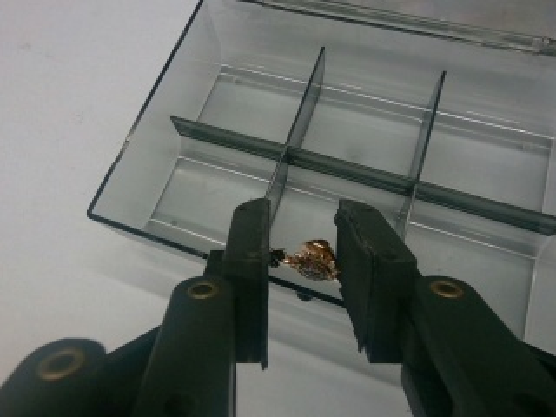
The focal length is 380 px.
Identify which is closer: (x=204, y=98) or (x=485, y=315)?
(x=485, y=315)

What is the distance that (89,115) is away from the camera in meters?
0.219

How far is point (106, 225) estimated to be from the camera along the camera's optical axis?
0.472ft

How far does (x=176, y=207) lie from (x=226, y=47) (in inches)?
3.67

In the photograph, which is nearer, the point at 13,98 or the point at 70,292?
the point at 70,292

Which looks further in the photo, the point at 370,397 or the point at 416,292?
the point at 370,397

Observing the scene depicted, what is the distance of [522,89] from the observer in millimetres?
171

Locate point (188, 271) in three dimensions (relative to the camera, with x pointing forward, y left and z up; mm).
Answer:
(180, 43, -30)

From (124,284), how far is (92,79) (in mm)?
131

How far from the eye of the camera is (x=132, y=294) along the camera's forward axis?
0.179m

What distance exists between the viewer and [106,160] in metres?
0.207

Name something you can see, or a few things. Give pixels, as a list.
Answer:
- small gold trinket (313, 259)

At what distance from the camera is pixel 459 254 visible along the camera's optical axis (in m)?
0.170

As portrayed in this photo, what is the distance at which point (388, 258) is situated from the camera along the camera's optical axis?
3.01 inches

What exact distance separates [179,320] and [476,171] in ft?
0.550

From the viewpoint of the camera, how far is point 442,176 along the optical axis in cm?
18.4

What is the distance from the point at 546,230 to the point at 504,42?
3.08 inches

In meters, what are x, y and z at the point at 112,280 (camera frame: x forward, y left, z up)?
(0.183, 0.082, -0.035)
